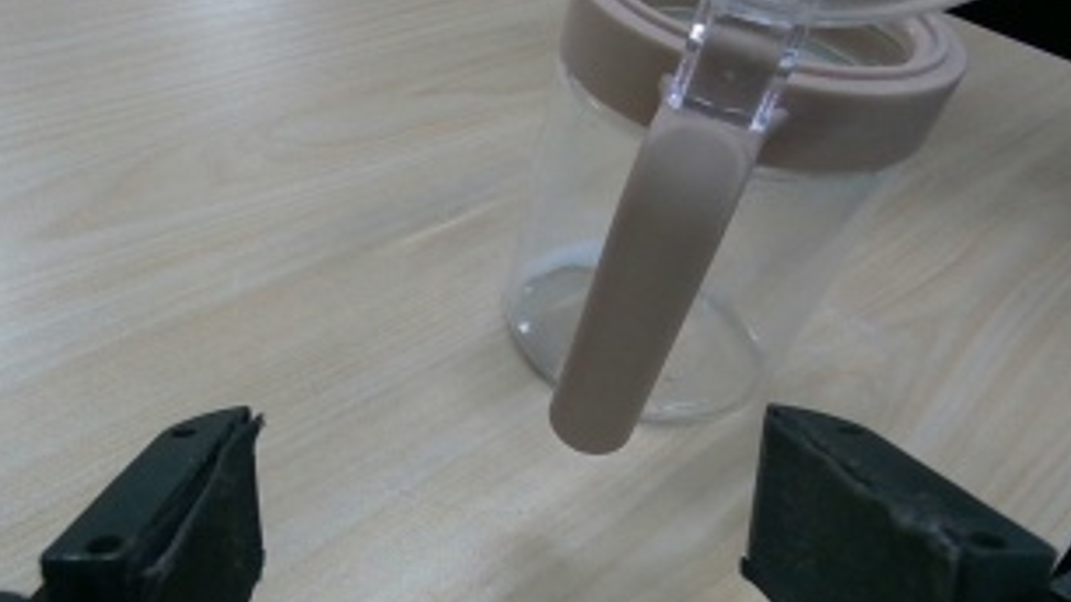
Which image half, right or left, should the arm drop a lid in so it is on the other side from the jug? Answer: left
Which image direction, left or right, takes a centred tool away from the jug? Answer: left
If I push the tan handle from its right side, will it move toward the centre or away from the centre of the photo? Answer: toward the centre
